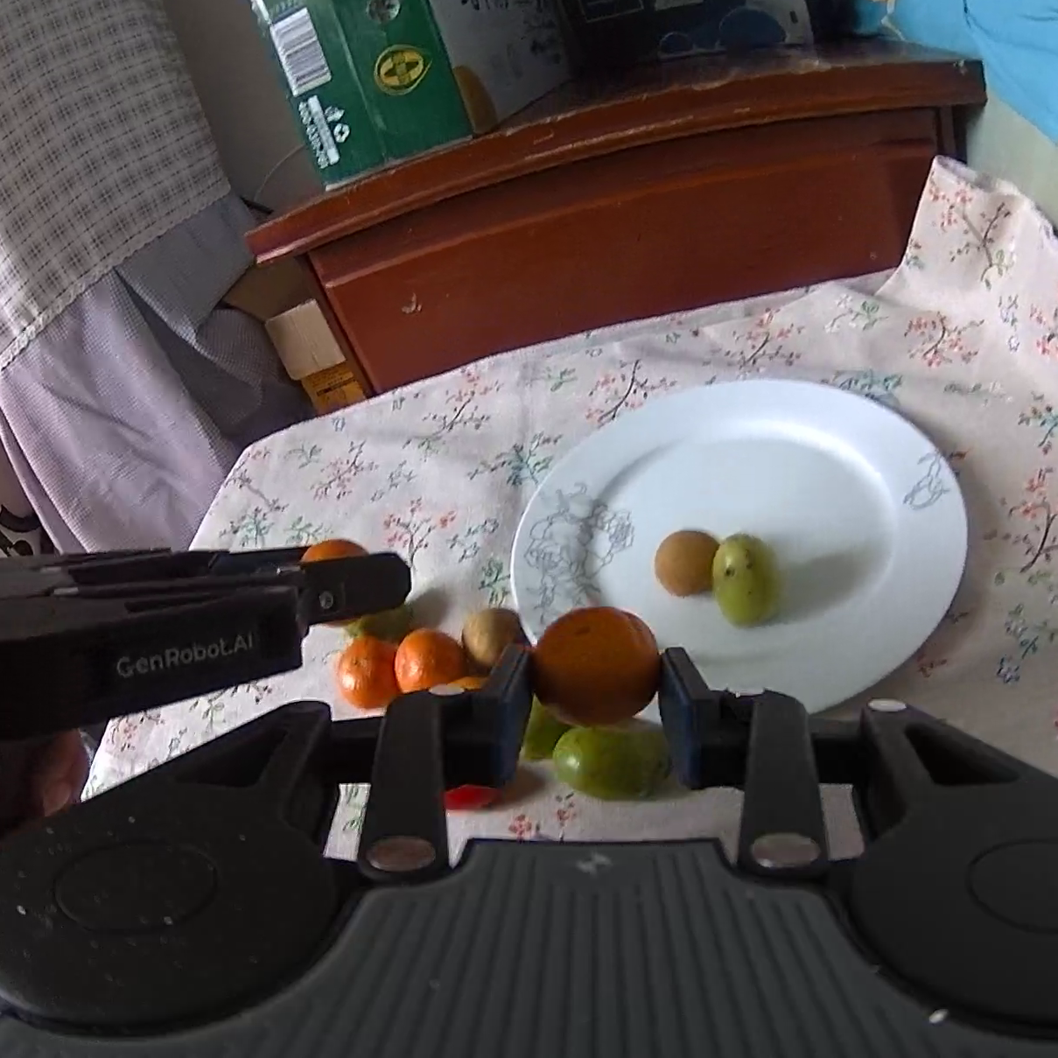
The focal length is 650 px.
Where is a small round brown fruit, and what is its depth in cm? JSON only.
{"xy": [686, 562], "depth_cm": 26.0}
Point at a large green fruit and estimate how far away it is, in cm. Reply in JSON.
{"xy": [610, 759], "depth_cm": 21.2}
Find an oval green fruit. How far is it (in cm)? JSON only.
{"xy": [743, 579], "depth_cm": 23.9}
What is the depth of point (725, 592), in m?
0.244
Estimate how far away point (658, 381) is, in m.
0.390
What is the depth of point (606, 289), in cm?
42.3
